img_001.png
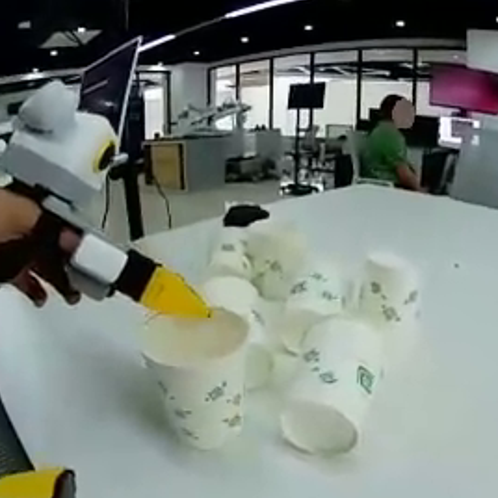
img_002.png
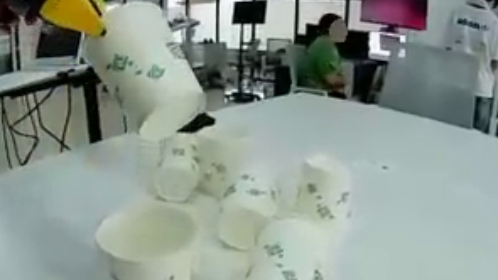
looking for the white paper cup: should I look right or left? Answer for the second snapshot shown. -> left
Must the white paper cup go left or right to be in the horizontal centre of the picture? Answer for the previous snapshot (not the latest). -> left
